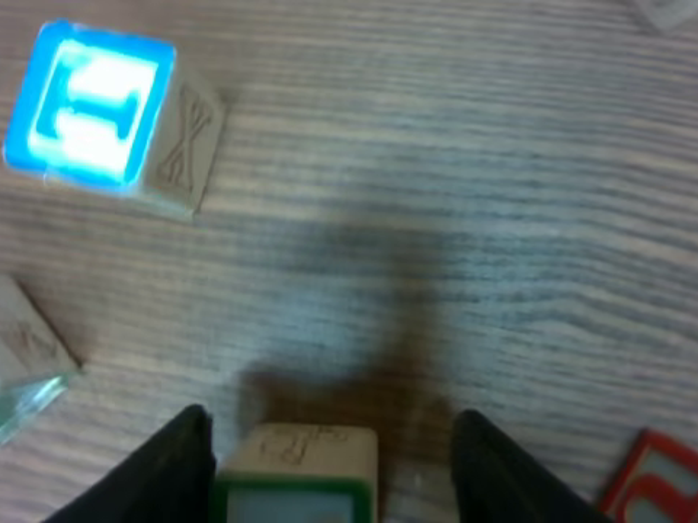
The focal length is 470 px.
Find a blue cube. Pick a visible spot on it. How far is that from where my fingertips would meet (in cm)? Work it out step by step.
Where the fingertips would meet: pixel (342, 432), depth ≈ 9.5 cm
Blue cube: pixel (102, 116), depth ≈ 9.1 cm
Ahead = object depth − fingertip depth = 9.1 − 9.5 = -0.4 cm
Right of the fingertips ≈ -4.6 cm
Down from the fingertips ≈ -6.2 cm
Straight-line distance = √(ahead² + right² + down²) = √((-0.4)² + (-4.6)² + (-6.2)²) = 7.7 cm
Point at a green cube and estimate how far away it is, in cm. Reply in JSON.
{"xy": [297, 472], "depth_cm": 7.8}
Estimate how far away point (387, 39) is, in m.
0.118
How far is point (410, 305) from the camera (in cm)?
11.3
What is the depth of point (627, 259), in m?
0.108
